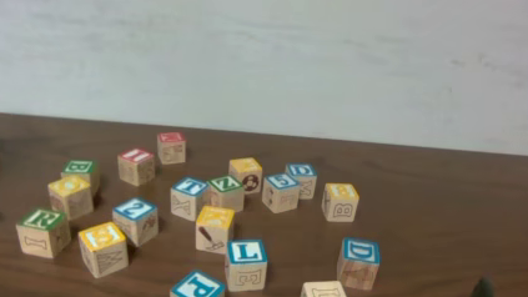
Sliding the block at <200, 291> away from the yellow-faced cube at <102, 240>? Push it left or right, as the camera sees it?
right

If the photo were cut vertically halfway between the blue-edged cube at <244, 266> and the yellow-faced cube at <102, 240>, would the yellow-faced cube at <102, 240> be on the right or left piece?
left

